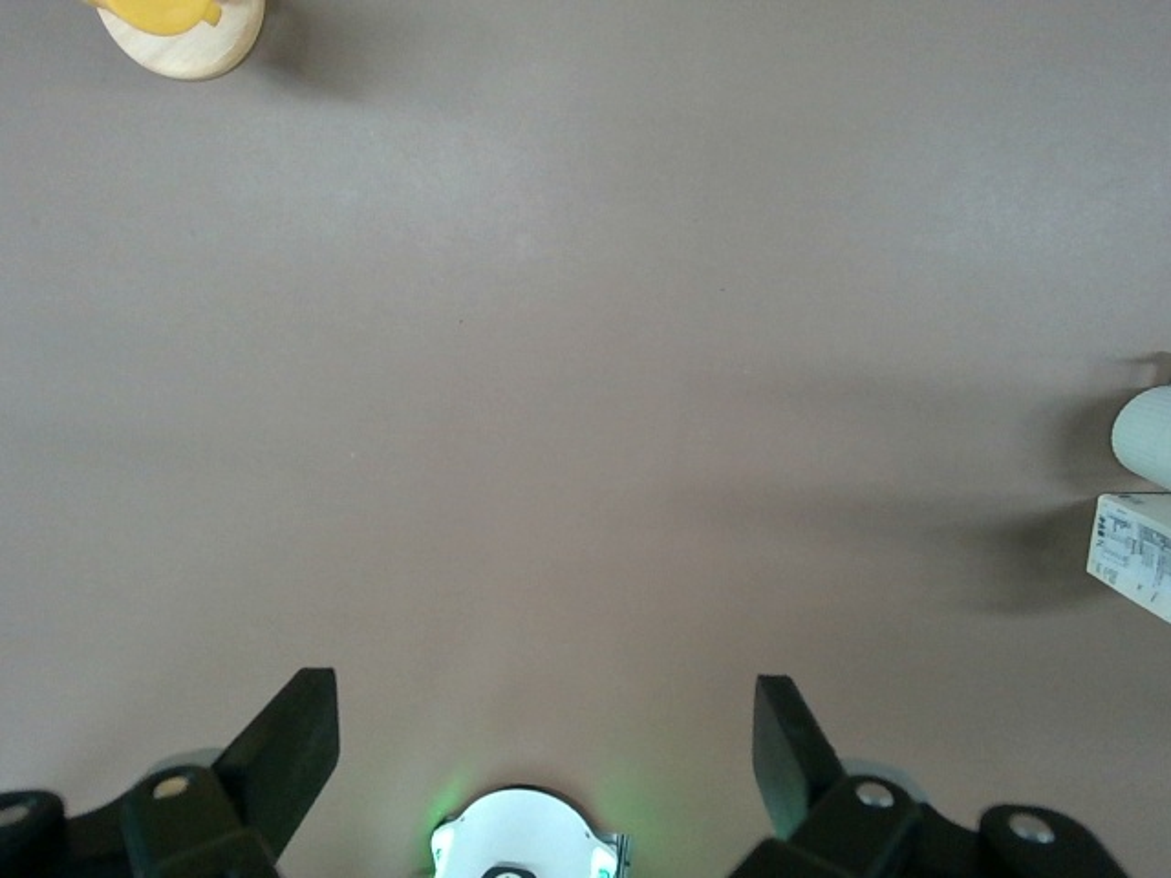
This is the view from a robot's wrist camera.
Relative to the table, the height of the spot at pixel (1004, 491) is 0.0 centimetres.
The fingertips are 44.7 centimetres off the table.
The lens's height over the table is 59.0 centimetres.
